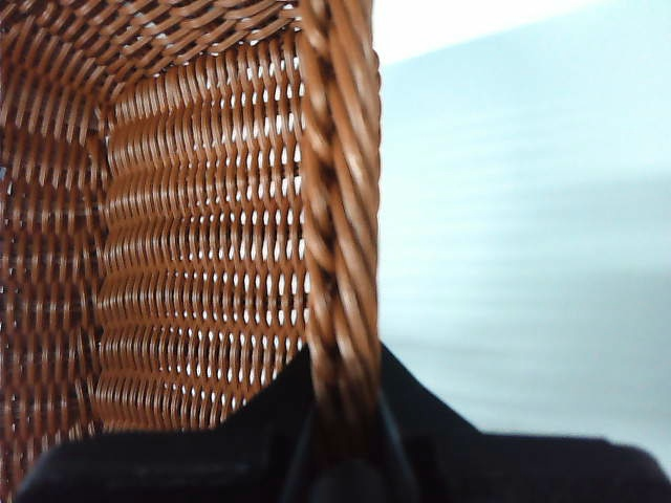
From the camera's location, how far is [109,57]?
0.709 ft

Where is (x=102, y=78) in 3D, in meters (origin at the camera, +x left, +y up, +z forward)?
(0.116, 0.083, 0.228)

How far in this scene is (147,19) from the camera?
0.628 feet

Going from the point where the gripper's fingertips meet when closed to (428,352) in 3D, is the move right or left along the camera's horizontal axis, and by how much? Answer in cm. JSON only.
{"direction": "right", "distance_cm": 4.7}

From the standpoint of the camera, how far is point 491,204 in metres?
0.28

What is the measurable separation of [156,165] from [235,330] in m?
0.09

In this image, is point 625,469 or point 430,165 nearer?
point 625,469

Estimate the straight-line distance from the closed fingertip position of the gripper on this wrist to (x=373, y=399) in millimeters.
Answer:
32

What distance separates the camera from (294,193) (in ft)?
0.59

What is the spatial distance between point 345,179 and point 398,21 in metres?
0.31

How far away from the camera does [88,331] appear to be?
0.760ft

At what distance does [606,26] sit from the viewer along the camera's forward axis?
26.9cm

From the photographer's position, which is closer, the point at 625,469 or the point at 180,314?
the point at 625,469

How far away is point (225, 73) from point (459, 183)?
154 mm

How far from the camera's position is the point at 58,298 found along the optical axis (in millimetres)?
225

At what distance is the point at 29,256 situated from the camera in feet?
0.72

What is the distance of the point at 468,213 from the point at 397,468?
22.4 cm

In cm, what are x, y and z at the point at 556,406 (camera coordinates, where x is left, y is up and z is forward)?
(-10.2, -7.5, 22.8)

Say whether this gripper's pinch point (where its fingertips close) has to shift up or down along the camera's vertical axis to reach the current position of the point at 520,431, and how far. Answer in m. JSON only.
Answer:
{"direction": "down", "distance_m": 0.059}

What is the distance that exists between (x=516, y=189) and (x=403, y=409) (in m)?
0.21

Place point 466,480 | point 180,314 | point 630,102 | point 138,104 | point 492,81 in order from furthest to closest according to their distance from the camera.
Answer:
point 492,81 → point 630,102 → point 138,104 → point 180,314 → point 466,480

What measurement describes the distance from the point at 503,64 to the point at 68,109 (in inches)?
9.76

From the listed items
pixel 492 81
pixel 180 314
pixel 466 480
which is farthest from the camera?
pixel 492 81

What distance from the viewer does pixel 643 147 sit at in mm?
241

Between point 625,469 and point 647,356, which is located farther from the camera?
point 647,356

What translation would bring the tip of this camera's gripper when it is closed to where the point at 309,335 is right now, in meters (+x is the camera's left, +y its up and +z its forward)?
(0.008, 0.013, -0.030)

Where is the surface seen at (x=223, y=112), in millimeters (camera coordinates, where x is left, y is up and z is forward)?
(51, 58, 200)
